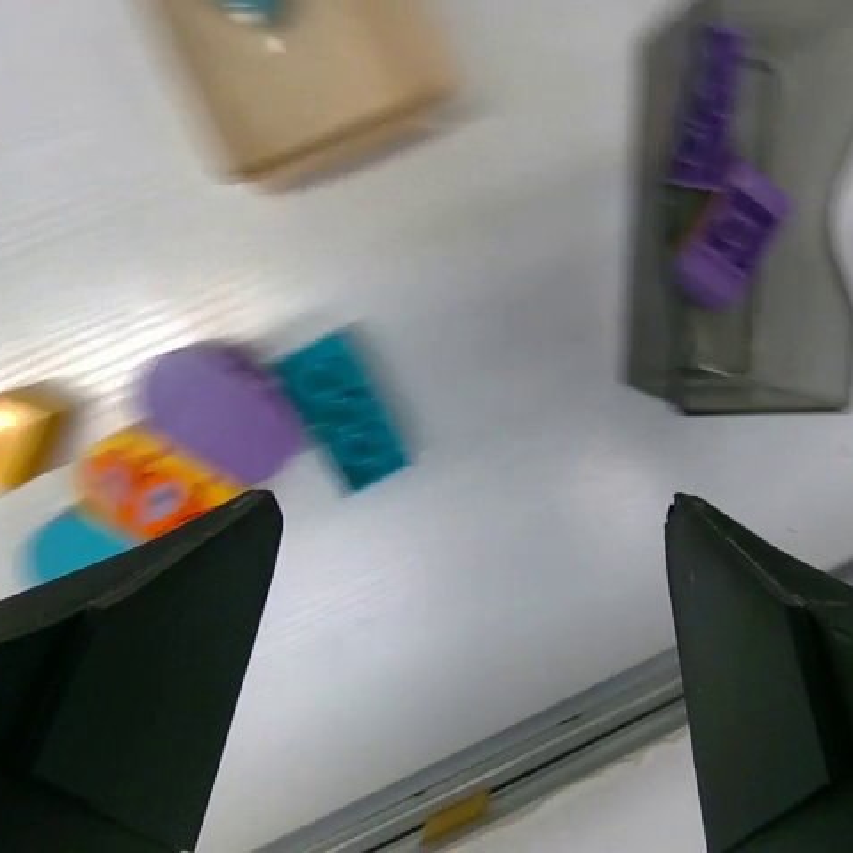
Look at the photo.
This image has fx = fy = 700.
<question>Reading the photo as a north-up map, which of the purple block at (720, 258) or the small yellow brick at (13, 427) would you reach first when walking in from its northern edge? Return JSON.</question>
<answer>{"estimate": "the purple block"}</answer>
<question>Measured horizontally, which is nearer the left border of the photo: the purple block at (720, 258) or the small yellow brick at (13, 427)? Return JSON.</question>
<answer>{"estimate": "the small yellow brick"}</answer>
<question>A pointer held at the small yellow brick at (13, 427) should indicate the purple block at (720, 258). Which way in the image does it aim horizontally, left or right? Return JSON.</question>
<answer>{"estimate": "right"}</answer>
